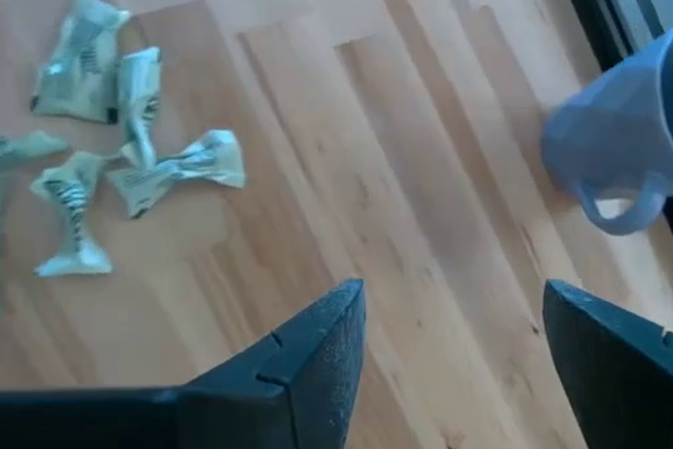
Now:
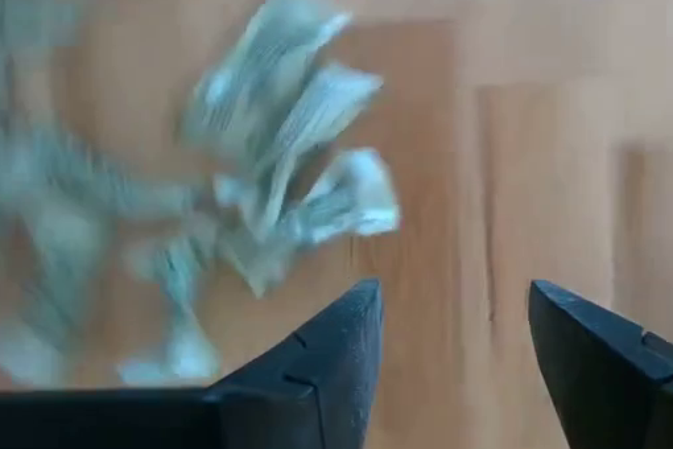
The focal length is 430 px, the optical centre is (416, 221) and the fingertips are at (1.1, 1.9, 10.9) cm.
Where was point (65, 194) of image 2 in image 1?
out of view
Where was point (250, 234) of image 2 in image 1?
[133, 167]
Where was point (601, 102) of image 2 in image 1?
[316, 24]
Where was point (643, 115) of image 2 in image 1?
[344, 26]
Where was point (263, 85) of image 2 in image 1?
[90, 61]
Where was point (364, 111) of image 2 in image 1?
[164, 65]
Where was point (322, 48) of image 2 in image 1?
[120, 32]
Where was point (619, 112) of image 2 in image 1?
[328, 28]
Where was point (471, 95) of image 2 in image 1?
[233, 38]
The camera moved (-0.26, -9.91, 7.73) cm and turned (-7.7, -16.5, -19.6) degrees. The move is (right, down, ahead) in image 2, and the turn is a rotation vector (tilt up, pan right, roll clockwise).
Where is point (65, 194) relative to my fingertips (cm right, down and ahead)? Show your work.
Match in image 1: out of view, so can't triangulate
Depth by eye ~ 12.8 cm
Right of the camera ~ -10.6 cm
Down from the camera ~ -0.8 cm
Offset = (right, down, depth) - fingertips = (-10.6, -0.8, 12.8) - (1.1, 1.9, 10.9) = (-11.7, -2.7, 1.9) cm
Between the fingers? no
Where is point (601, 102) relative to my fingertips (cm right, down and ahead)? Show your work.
Match in image 1: (316, 24)
Lens distortion: small
Corrected for the turn = (316, 24) rotated by (7.7, 16.5, 19.6) degrees = (524, -52)
Shift in y = -52 - 102 = -154 px
Pixels from centre = -52 - 221 = -273 px
Depth = (focal length * move down - pixels from centre * move ahead) / shift = (430 * (-9.91) - (-273) * 7.73) / (-154) = (-4261.3 - (-2110.29)) / (-154) = -2151.01 / (-154) = 14.0 cm
Right of the camera = (x - centre x) * depth / focal length = (601 - 416) * 14.0 / 430 = 6.0 cm
Down from the camera = (y - centre y) * depth / focal length = (102 - 221) * 14.0 / 430 = -3.9 cm
Offset = (right, down, depth) - fingertips = (6.0, -3.9, 14.0) - (1.1, 1.9, 10.9) = (4.9, -5.8, 3.1) cm
Between the fingers? no
